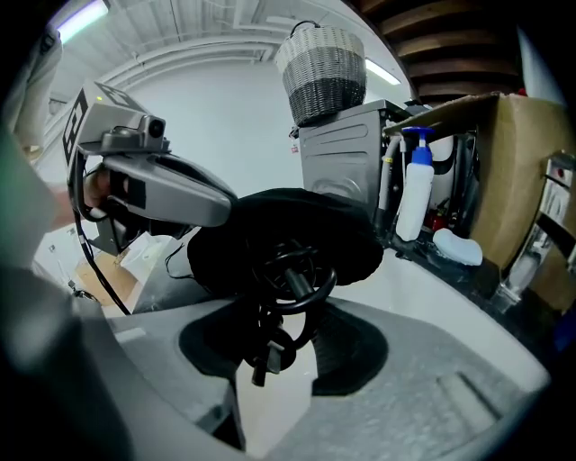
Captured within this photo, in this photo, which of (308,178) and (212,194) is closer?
(212,194)

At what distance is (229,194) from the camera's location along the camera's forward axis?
99 millimetres

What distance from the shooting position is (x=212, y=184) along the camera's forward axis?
9.8 cm

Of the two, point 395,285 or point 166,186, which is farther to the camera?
point 395,285

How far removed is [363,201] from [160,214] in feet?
1.826

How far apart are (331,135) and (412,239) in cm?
51.8

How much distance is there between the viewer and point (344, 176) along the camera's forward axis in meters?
0.516

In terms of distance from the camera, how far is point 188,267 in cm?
19.2

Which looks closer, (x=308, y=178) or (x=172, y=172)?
(x=172, y=172)

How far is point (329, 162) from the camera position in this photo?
56.5cm

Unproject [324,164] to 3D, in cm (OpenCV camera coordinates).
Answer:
(18.8, -30.1, 60.3)

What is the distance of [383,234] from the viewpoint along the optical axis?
8.17 inches

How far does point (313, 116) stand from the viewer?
1.544 feet

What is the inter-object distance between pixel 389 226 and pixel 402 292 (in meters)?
0.120

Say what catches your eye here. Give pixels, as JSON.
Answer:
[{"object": "black cloth bag", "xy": [289, 229]}]

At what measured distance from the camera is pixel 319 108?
0.432 m

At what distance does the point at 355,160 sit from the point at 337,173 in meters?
0.118

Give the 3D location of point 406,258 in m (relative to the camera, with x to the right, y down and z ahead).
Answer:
(0.188, 0.048, 0.169)
